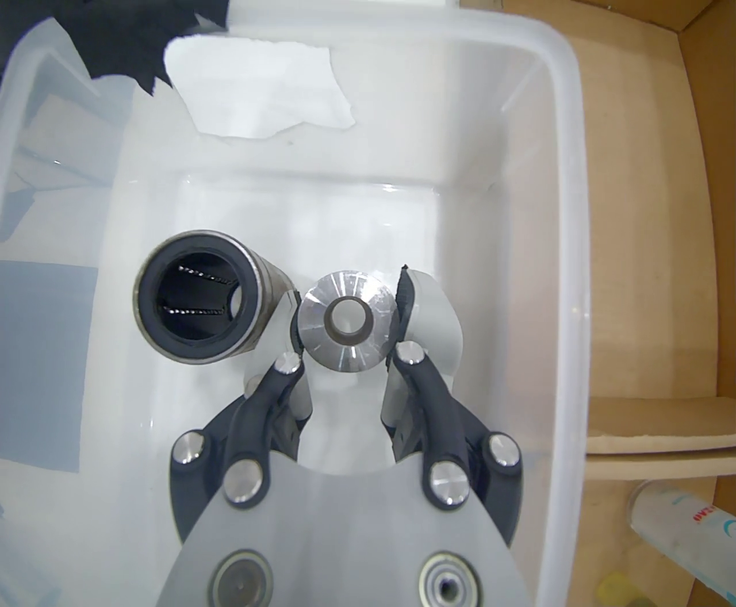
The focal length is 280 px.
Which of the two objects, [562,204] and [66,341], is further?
[66,341]

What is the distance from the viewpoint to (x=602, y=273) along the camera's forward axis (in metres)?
0.174

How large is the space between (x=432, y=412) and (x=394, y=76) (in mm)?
120

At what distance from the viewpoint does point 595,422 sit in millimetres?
124

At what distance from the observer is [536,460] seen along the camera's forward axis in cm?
8.1

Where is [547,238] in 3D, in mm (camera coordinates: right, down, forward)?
(60, -17, 86)

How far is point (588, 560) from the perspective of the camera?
6.22 inches

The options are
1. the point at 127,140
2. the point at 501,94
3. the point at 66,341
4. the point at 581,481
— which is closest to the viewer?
the point at 581,481

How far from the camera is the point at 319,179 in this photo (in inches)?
7.01

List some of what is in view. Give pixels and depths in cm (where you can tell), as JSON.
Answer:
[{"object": "clear bin", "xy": [567, 229]}, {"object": "silver bushing", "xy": [321, 323], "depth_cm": 11.2}, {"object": "linear bearing", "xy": [199, 338], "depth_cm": 11.1}]

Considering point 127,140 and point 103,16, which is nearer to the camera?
point 103,16

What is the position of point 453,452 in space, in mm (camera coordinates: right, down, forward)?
(22, 37, 63)

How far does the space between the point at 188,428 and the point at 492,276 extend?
0.633 feet

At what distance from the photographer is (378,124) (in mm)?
130

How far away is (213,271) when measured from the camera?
13.2cm

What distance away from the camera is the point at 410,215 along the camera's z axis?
178 millimetres

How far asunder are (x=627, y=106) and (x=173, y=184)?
13.04 inches

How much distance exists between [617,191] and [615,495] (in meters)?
0.205
